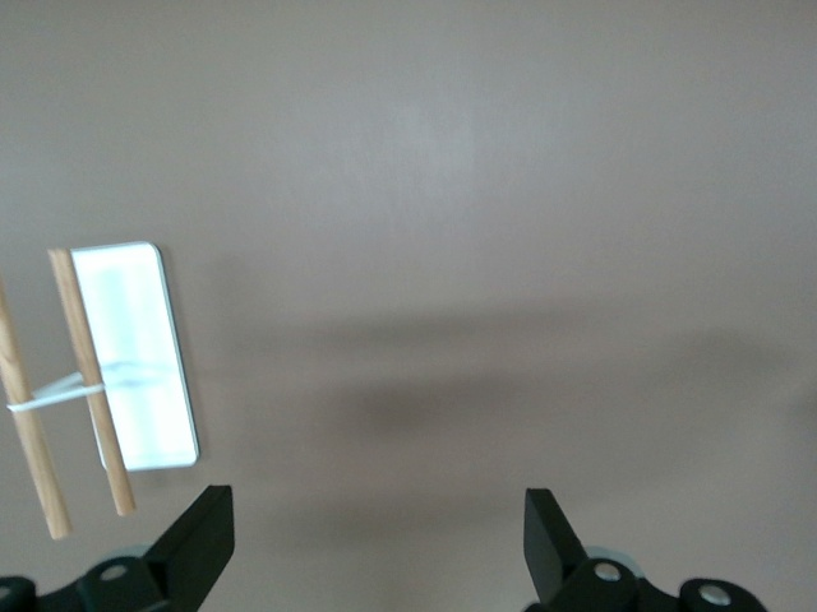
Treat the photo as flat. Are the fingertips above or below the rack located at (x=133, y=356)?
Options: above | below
below
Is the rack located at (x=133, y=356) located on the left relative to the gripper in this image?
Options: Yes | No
Yes
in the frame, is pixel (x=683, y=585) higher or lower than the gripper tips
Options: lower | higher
lower
